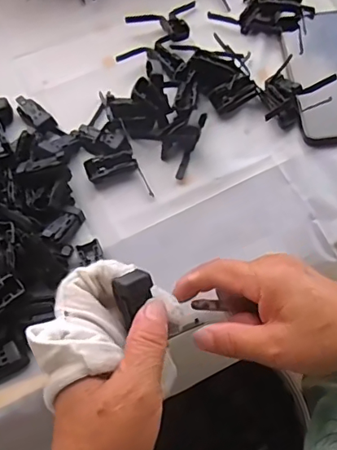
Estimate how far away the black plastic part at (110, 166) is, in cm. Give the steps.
Endpoints: (86, 174), (134, 158)
Real size: about 4.8 cm
Size in the image = sqrt((134 - 86)^2 + (174 - 158)^2) = 51 px
Focal length: about 480 px
Distance from the camera = focal length * real size / size in the image = 480 * 4.8 / 51 = 45.2 cm
